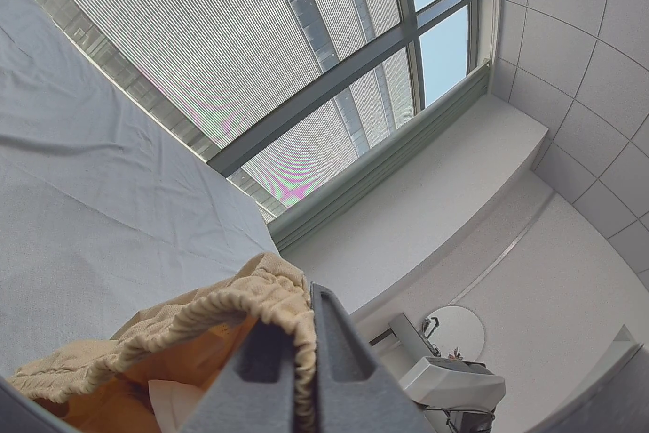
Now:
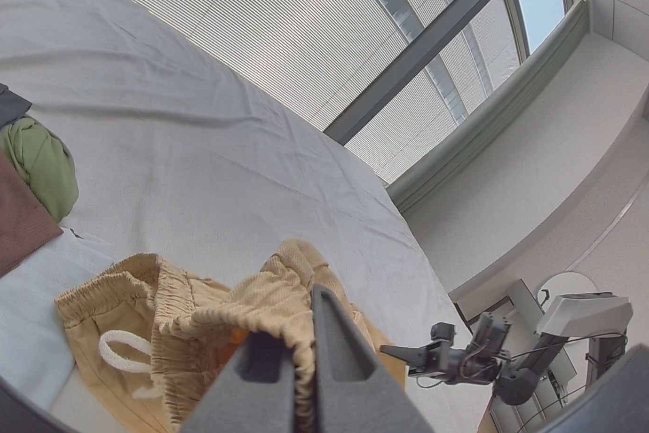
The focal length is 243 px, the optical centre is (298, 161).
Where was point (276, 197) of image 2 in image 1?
[112, 237]
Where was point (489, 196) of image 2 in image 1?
[373, 234]
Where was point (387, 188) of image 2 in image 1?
[274, 219]
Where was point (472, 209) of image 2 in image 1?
[356, 246]
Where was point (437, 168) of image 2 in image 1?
[324, 205]
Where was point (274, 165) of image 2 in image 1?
[122, 200]
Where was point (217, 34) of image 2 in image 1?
[109, 44]
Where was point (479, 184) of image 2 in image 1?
[365, 223]
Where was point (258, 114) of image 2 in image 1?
[125, 139]
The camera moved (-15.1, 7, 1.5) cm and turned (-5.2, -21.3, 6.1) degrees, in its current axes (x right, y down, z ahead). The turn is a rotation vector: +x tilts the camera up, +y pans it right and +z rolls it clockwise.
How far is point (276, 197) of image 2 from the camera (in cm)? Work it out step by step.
Match in image 1: (112, 237)
Lens distortion: too large to triangulate
Depth by eye ~ 55.0 cm
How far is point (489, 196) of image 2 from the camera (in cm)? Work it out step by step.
Match in image 1: (373, 234)
Lens distortion: too large to triangulate
Depth by eye ~ 161.4 cm
